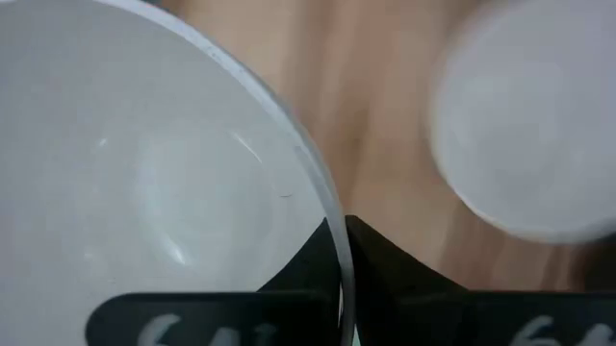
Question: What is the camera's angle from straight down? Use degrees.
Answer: 8 degrees

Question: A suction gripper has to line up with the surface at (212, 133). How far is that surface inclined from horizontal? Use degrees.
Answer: 30 degrees

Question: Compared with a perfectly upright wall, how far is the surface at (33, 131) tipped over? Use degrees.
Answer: 55 degrees

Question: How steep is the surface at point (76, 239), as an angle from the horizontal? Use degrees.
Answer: 27 degrees

